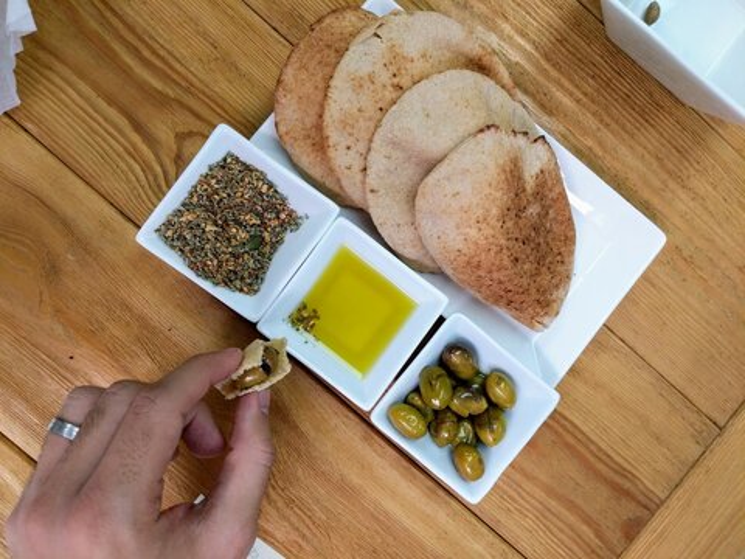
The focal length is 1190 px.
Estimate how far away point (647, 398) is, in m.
0.77
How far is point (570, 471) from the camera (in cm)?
76.2
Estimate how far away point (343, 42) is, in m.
0.70
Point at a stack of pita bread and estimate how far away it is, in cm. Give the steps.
Position in the image: (433, 154)
Edges: (312, 27), (567, 291)
Size in the image = sqrt((567 - 312)^2 + (291 - 27)^2) = 367 px
Actual size: about 21.3 cm
Depth = focal length * actual size / size in the image = 1190 * 21.3 / 367 = 69.1 cm
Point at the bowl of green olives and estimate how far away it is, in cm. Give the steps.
Position in the image: (464, 409)
Edges: (450, 488), (478, 328)
Size in the image = sqrt((478 - 450)^2 + (488 - 328)^2) = 162 px
Actual size: about 9.7 cm
Depth = focal length * actual size / size in the image = 1190 * 9.7 / 162 = 71.3 cm
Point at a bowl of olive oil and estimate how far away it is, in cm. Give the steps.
Position in the image: (354, 314)
Edges: (337, 219), (370, 409)
Size in the image = sqrt((370 - 337)^2 + (409 - 219)^2) = 193 px
Actual size: about 11.6 cm
Depth = focal length * actual size / size in the image = 1190 * 11.6 / 193 = 71.5 cm
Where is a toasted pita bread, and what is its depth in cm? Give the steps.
Position in the image: (502, 224)
Edges: (466, 140), (544, 326)
Size in the image = sqrt((544 - 466)^2 + (326 - 140)^2) = 202 px
Actual size: about 11.8 cm
Depth = focal length * actual size / size in the image = 1190 * 11.8 / 202 = 69.5 cm
